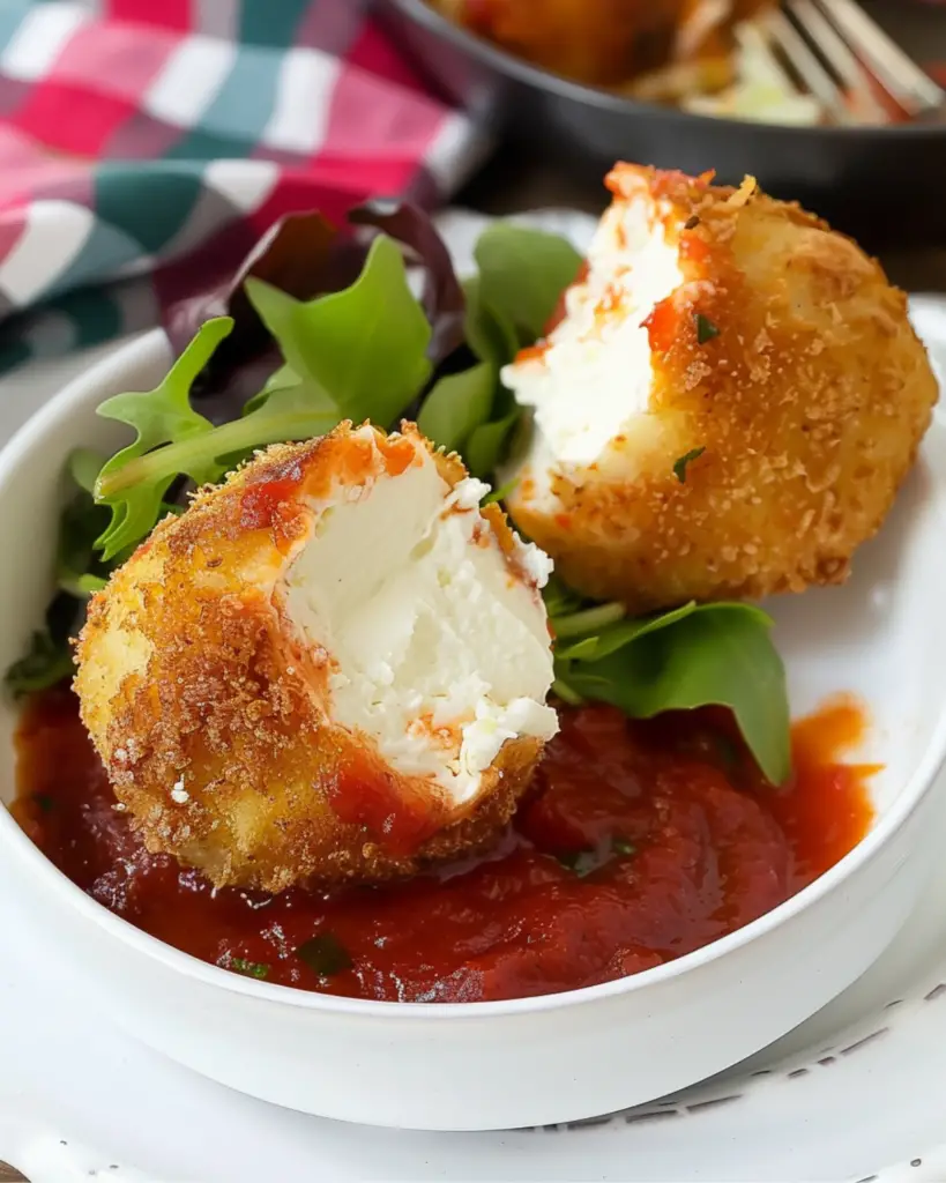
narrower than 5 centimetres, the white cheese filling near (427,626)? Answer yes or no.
yes

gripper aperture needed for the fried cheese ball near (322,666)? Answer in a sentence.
The real-world width of the fried cheese ball near (322,666) is close to 5.1 centimetres.

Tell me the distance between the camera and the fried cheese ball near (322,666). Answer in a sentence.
Along the camera's viewing axis, the fried cheese ball near (322,666) is 21.0 centimetres out.

